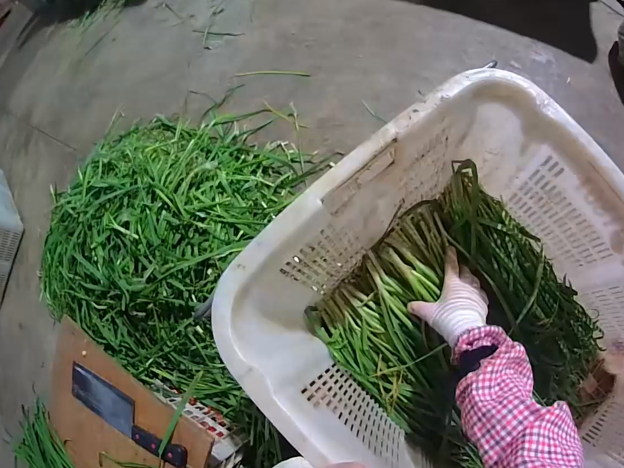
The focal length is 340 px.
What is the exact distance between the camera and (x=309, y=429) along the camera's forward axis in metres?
0.30

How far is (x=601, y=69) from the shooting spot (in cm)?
65.9

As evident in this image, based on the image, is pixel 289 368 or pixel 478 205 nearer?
pixel 289 368

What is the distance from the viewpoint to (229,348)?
327 millimetres

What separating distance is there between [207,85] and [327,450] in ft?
3.17

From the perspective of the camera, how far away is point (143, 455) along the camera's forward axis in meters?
0.40

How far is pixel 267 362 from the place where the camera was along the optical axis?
0.35 meters

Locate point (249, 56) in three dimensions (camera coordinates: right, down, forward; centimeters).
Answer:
(-19.9, -51.7, 90.5)

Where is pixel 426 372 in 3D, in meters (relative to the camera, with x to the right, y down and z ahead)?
(0.191, 0.240, 0.533)

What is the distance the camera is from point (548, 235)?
1.583 ft

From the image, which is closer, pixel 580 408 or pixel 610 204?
pixel 610 204

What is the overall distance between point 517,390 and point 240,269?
0.34 meters

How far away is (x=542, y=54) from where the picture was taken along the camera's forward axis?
72.0 centimetres

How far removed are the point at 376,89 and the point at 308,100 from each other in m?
0.17

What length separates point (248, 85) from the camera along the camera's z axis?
875mm

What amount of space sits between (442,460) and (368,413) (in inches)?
7.94

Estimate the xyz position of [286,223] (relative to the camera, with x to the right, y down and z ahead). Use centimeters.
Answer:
(-2.6, -1.0, 34.6)

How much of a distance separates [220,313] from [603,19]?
1409 millimetres

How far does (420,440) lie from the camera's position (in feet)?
1.76

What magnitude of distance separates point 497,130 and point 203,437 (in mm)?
579
